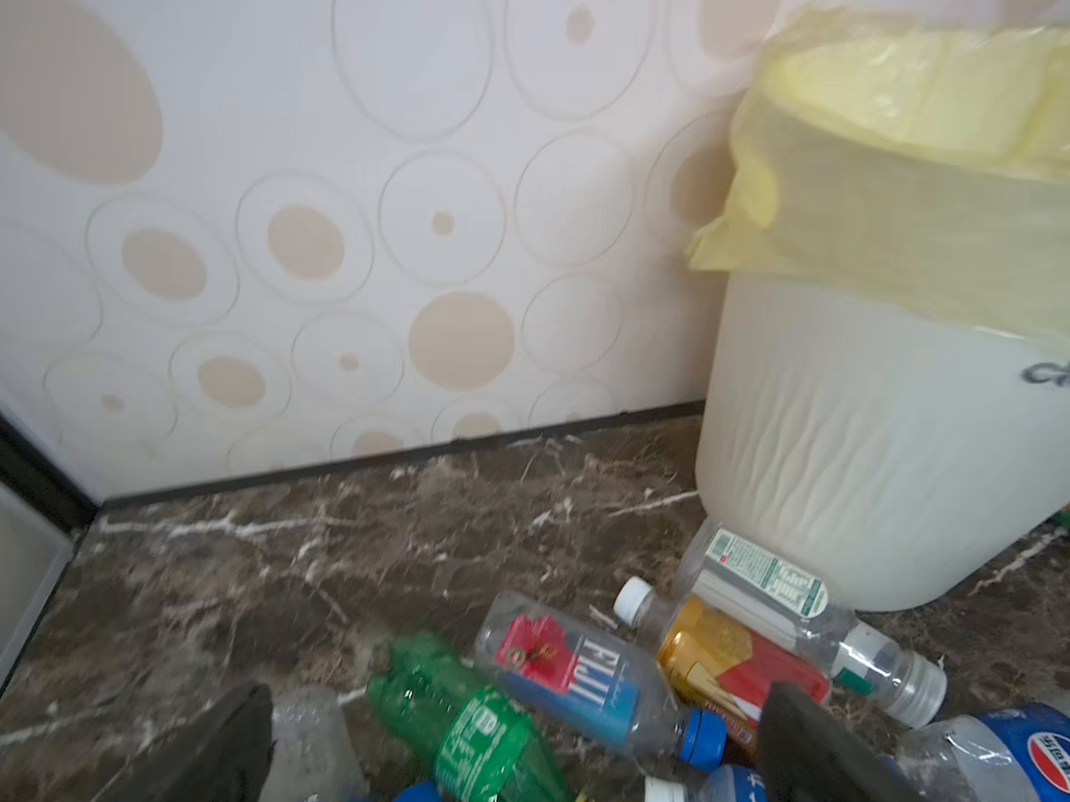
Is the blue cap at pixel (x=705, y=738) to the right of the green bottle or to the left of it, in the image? right
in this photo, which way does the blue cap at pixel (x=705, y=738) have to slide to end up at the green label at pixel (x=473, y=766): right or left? left
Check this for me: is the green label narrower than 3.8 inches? yes
